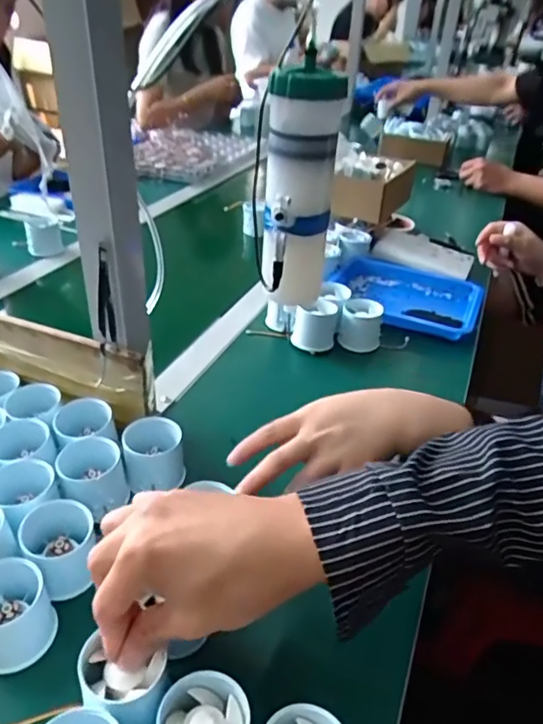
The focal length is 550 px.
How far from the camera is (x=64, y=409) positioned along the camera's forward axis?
52.4 cm

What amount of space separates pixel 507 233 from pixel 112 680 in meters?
0.778

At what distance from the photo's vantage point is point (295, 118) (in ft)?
1.440

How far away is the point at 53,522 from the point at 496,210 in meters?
1.450

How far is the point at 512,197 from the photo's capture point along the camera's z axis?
58.27 inches

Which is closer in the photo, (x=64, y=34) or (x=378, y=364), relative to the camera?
(x=64, y=34)

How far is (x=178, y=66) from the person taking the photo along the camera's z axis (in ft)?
6.849

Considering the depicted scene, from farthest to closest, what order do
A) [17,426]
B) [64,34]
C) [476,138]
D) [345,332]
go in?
[476,138], [345,332], [17,426], [64,34]

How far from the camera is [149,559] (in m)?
0.294

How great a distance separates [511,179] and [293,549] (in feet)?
4.571

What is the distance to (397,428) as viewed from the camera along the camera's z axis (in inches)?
16.93

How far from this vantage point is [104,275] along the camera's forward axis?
0.461 m

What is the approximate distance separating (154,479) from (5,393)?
0.191m

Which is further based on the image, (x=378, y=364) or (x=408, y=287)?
(x=408, y=287)

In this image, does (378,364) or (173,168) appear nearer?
(378,364)

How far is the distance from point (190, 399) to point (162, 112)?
5.587ft

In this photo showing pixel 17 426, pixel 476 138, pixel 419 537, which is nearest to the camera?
pixel 419 537

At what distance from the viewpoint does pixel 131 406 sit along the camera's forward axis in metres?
0.526

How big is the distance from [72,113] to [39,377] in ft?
0.868

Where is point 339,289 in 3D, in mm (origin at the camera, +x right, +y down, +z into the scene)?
(95, -101, 767)

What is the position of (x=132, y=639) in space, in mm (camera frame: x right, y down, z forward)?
(-82, 163, 324)

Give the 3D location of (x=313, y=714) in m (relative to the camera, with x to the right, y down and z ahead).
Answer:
(0.024, 0.202, 0.317)

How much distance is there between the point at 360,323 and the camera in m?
0.720
